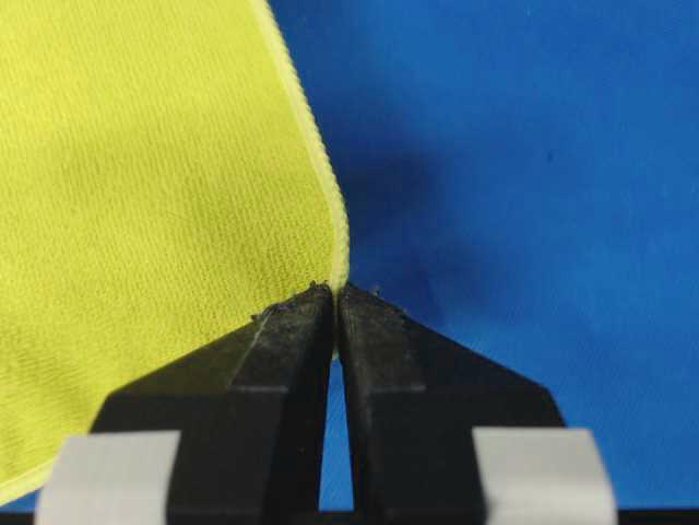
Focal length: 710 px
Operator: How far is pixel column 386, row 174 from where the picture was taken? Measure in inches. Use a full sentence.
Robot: The distance between the lens and pixel column 386, row 174 is 8.5 in.
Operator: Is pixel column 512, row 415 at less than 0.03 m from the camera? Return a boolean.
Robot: False
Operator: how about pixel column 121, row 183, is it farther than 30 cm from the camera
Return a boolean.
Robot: False
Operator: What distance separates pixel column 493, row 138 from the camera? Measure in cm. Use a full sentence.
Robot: Along the camera's viewing axis, pixel column 493, row 138 is 21.7 cm out.
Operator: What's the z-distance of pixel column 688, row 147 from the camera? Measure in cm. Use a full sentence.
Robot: Pixel column 688, row 147 is at a depth of 21.8 cm.
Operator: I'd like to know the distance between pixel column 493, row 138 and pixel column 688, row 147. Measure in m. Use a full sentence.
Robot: Pixel column 493, row 138 and pixel column 688, row 147 sit about 0.060 m from each other.
